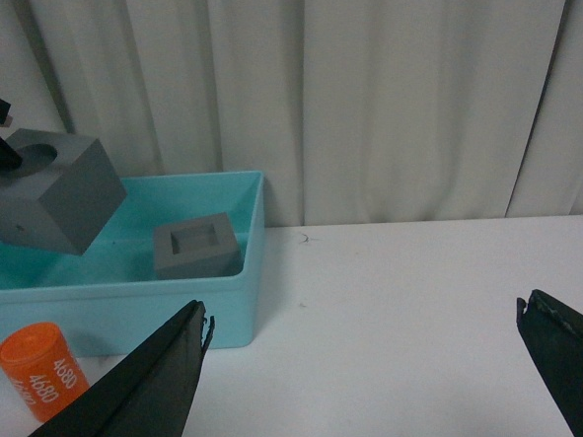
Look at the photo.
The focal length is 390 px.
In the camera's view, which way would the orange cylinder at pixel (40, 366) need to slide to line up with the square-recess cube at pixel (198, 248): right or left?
right

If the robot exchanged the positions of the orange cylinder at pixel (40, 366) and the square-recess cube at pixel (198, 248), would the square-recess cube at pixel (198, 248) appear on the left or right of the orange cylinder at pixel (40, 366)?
left

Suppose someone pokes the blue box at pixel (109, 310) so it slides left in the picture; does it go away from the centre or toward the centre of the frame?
away from the centre

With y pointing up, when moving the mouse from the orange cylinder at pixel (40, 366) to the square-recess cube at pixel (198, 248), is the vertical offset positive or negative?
positive

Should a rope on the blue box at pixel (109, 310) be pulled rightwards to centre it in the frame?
yes

